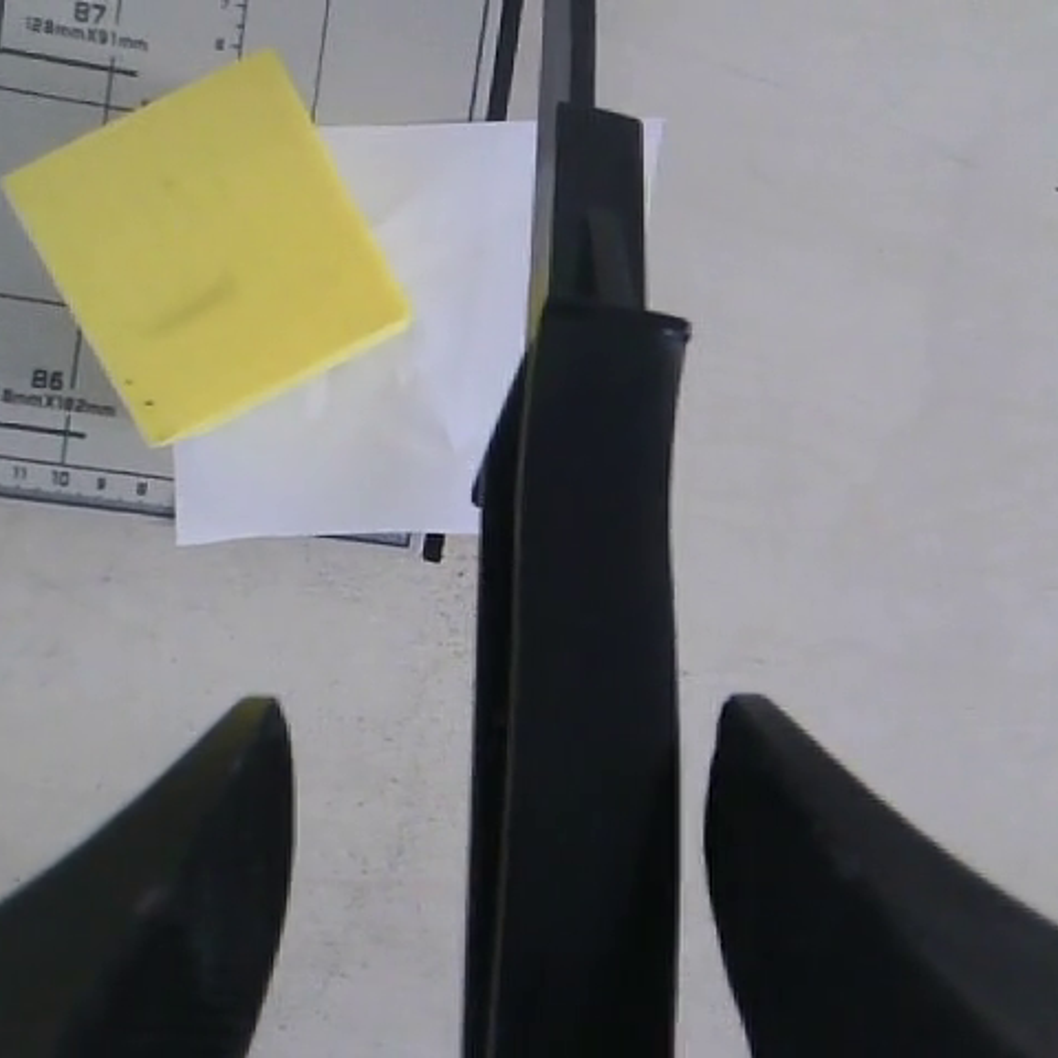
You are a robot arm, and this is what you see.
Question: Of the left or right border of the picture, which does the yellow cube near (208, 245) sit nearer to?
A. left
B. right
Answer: A. left

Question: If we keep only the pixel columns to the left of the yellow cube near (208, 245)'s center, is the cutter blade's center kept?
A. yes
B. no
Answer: B. no

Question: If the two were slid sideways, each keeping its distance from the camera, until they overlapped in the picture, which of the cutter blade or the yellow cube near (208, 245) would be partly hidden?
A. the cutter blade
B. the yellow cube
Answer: B. the yellow cube

